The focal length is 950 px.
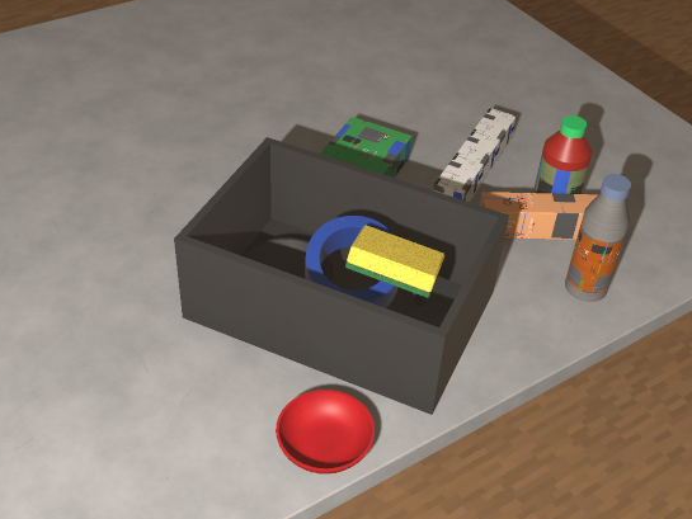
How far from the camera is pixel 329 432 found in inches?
37.89

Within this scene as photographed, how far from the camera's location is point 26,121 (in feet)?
4.348

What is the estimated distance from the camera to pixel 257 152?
3.608 feet

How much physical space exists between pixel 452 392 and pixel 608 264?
9.38 inches

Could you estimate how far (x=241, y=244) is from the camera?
1.135 meters

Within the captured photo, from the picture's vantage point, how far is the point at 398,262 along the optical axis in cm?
96.7

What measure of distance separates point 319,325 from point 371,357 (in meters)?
0.062

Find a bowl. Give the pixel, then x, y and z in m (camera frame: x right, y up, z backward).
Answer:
(325, 432), at (-0.020, -0.173, -0.962)

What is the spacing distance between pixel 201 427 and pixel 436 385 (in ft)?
0.786

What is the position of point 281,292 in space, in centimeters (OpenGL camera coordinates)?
(-6.6, -3.3, -96.8)

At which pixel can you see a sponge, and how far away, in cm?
(395, 260), 96.8 cm

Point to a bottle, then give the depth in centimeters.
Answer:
(599, 241), 105.1 centimeters

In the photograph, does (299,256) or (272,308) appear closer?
(272,308)

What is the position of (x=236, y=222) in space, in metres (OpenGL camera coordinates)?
(-0.126, 0.042, -1.100)

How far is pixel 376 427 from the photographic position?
97.4 centimetres

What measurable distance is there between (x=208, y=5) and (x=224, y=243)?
0.642 meters

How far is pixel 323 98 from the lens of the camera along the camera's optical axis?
4.583 feet

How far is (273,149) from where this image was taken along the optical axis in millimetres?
1117
